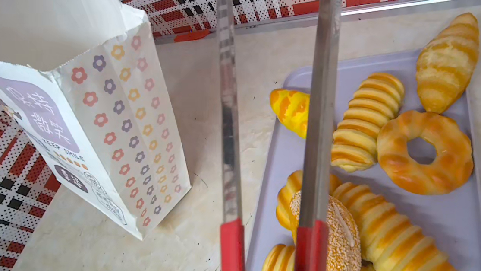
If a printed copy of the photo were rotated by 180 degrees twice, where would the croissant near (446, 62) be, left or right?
right
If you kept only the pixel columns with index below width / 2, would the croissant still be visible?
no
